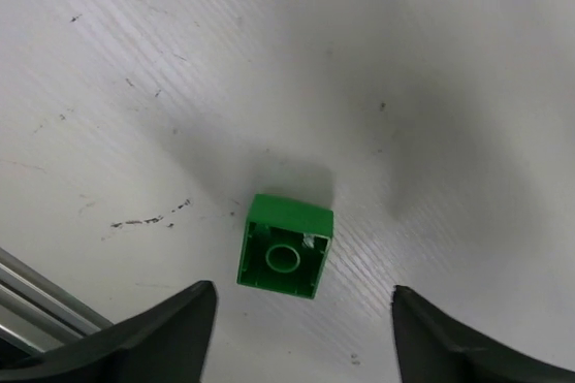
To find the small green lego located at column 286, row 260 in the image after spotting the metal rail located at column 48, row 295, should I look left or right?
Answer:
Right.
Suppose the small green lego located at column 286, row 260 leans over sideways onto the metal rail located at column 48, row 295. Which side of the small green lego located at column 286, row 260 should be propped, left or right, camera's view?
Answer:
Left.
